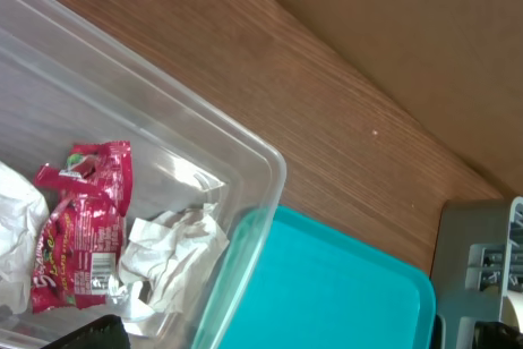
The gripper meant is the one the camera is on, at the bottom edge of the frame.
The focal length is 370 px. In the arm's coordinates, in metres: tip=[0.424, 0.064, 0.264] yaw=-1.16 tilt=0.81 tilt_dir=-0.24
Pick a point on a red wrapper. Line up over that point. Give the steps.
Red wrapper: pixel (82, 239)
Going straight down, the gripper lands at: (141, 284)
Offset right in the image ≈ -0.045 m
Offset up in the image ≈ 0.035 m
Image right, in the arm's axes = (cos(yaw), sin(yaw)) = (cos(-1.16), sin(-1.16)) = (0.399, -0.917)
Image up, in the arm's axes = (-sin(yaw), cos(yaw)) = (0.917, 0.399)
Move = offset right * image right + offset up * image up = -0.045 * (0.399, -0.917) + 0.035 * (0.917, 0.399) = (0.014, 0.055) m
Goal = tip + move = (0.424, 0.064) + (0.014, 0.055) = (0.438, 0.119) m
Distance to move = sqrt(0.014^2 + 0.055^2) = 0.057 m
Lined up before moving (within 0.02 m)? 0.057 >= 0.02, so no
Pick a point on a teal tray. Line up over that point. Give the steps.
Teal tray: pixel (323, 347)
Going straight down, the gripper lands at: (141, 284)
Offset right in the image ≈ 0.198 m
Offset up in the image ≈ -0.074 m
Image right, in the arm's axes = (cos(yaw), sin(yaw)) = (cos(-1.16), sin(-1.16)) = (0.399, -0.917)
Image up, in the arm's axes = (-sin(yaw), cos(yaw)) = (0.917, 0.399)
Move = offset right * image right + offset up * image up = 0.198 * (0.399, -0.917) + (-0.074) * (0.917, 0.399) = (0.011, -0.211) m
Goal = tip + move = (0.424, 0.064) + (0.011, -0.211) = (0.435, -0.147) m
Distance to move = sqrt(0.011^2 + (-0.211)^2) = 0.211 m
Lined up before moving (within 0.02 m)? 0.211 >= 0.02, so no
